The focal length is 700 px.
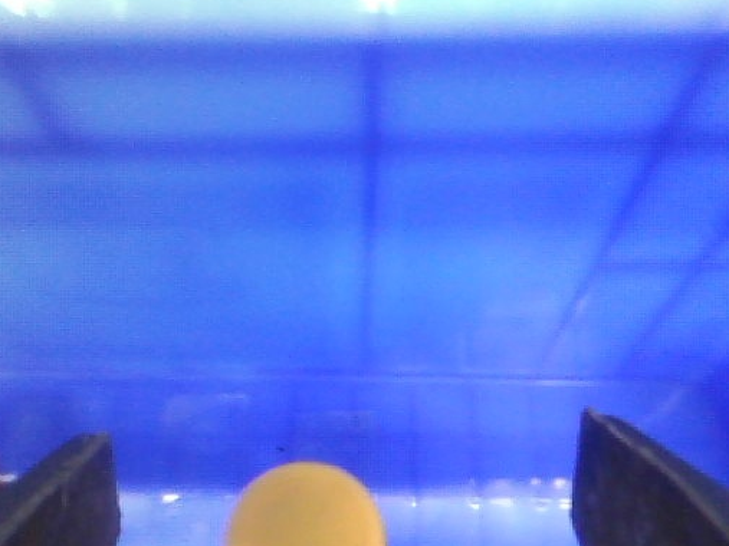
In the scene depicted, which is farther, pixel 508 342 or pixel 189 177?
pixel 508 342

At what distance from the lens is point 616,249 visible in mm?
193

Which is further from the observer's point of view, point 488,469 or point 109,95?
point 488,469

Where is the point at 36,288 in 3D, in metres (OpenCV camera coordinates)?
(-0.099, 0.005, 0.210)

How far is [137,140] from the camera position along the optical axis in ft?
0.52

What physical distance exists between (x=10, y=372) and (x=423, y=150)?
0.19m

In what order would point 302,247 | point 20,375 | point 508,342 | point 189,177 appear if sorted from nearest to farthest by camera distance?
point 189,177 < point 302,247 < point 508,342 < point 20,375

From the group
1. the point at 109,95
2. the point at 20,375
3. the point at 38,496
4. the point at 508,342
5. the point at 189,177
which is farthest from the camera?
the point at 20,375

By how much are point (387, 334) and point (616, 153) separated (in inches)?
3.86

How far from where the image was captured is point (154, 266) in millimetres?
201

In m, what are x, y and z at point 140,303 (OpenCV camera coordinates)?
(-0.070, 0.010, 0.218)

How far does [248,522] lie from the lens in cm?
17.0

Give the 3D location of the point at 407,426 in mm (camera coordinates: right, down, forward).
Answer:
(16, 56, 257)

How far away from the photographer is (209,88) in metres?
0.15

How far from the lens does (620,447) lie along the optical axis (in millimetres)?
102

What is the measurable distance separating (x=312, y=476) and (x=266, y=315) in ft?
0.21

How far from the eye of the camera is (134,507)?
24.2 cm

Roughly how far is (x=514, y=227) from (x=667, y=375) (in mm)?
107

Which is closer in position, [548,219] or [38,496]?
[38,496]

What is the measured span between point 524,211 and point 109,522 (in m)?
0.12

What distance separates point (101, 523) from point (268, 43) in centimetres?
9.1

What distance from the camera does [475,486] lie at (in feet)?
0.81

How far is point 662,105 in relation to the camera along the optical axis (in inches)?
5.94
